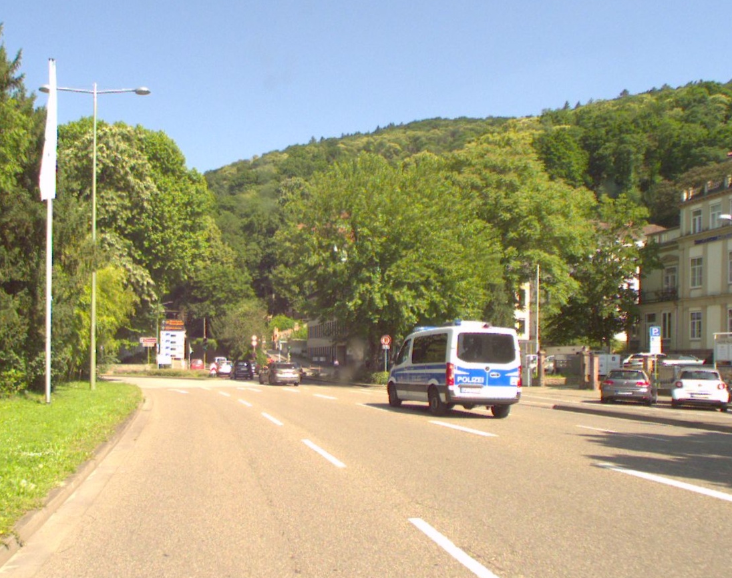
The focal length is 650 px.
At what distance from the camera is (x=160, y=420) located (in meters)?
15.1

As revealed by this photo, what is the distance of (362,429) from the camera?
13.4 meters

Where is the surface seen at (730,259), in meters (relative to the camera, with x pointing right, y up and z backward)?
(25.96, 1.77, -55.91)

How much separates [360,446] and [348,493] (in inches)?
145

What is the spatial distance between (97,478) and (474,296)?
122 feet

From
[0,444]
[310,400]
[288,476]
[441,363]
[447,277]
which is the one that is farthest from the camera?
[447,277]

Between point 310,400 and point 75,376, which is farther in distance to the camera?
point 75,376

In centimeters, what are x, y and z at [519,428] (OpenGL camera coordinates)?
(307, -296, -1460)

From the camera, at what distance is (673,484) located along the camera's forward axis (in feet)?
26.8

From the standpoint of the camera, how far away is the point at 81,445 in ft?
30.7

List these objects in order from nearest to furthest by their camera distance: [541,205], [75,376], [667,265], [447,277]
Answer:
[75,376] → [447,277] → [541,205] → [667,265]

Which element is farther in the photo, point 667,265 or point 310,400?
point 667,265

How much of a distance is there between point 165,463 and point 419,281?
35.3m

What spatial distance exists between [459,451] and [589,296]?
2130 inches

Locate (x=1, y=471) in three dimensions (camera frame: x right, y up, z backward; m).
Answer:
(-4.24, -2.08, -6.69)

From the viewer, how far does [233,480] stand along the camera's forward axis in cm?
766

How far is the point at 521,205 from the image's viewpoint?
55.6m

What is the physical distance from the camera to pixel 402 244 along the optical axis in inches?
1661

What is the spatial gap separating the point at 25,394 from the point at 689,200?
55.2 meters

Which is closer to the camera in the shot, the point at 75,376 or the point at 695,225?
the point at 75,376

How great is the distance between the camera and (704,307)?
190 ft

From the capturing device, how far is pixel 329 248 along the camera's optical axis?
141ft

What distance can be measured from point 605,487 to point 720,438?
27.9 ft
